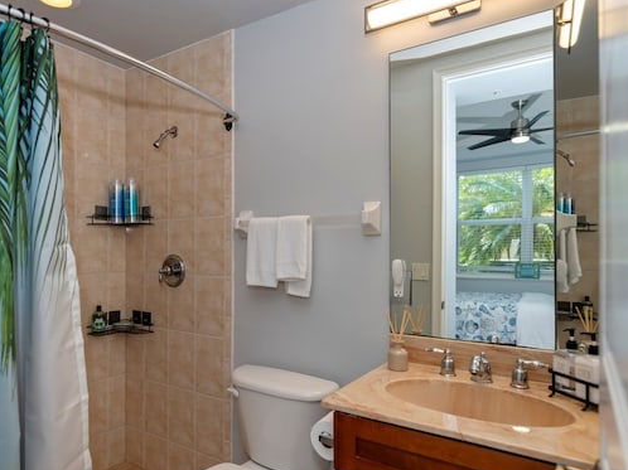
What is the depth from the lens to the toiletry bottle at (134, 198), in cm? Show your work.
Edge pixels: (133, 179), (134, 222)
Physical size parallel to the image plane: about 23.7 cm
Size in the image = sqrt((134 - 133)^2 + (222 - 179)^2) = 43 px
Focal length: about 410 px
Distance from the camera = focal length * physical size / size in the image = 410 * 23.7 / 43 = 226.0 cm
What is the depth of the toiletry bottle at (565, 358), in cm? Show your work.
Edge pixels: (569, 328), (563, 388)
Physical size parallel to the image plane: about 17.6 cm
Size in the image = sqrt((569 - 563)^2 + (388 - 328)^2) = 60 px
Distance from the camera = focal length * physical size / size in the image = 410 * 17.6 / 60 = 120.3 cm
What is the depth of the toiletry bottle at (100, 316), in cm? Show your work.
Edge pixels: (99, 304), (99, 332)
Physical size parallel to the image plane: about 14.9 cm
Size in the image = 332 - 304 = 28 px
Distance from the camera = focal length * physical size / size in the image = 410 * 14.9 / 28 = 218.2 cm
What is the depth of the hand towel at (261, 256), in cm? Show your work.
Edge pixels: (261, 217), (261, 287)
Physical size parallel to the image plane: about 30.8 cm
Size in the image = 287 - 217 = 70 px
Distance from the camera = focal length * physical size / size in the image = 410 * 30.8 / 70 = 180.4 cm
